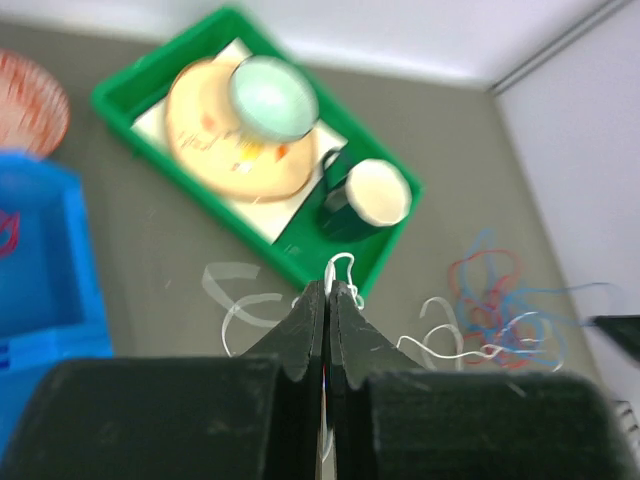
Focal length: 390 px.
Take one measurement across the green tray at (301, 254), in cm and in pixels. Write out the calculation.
True size ≈ 36.8 cm
Edge pixels: (153, 51), (387, 257)
Size in pixels = √((387 − 153)² + (257 − 51)²) = 312 px
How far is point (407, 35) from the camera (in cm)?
67.7
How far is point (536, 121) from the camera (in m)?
0.855
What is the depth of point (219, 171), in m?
0.470
